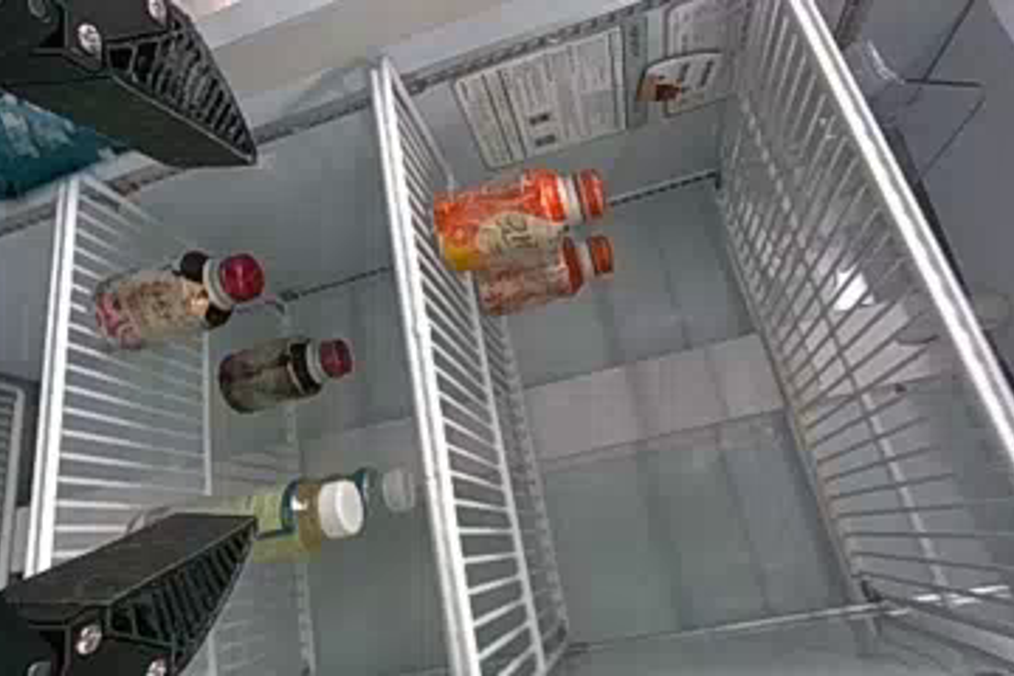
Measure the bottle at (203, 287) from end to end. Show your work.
True span ≈ 13.5 cm
Edges: (100, 323), (260, 269)
Apparent span = sqrt((260 - 100)^2 + (323 - 269)^2) = 169 px
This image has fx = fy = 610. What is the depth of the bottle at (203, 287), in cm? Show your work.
Depth = focal length * true span / apparent span = 610 * 13.5 / 169 = 48.7 cm
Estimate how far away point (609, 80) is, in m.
0.54
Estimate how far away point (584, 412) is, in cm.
68.1
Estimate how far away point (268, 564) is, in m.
0.67
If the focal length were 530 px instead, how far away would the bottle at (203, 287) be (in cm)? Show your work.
Depth = focal length * true span / apparent span = 530 * 13.5 / 169 = 42.3 cm
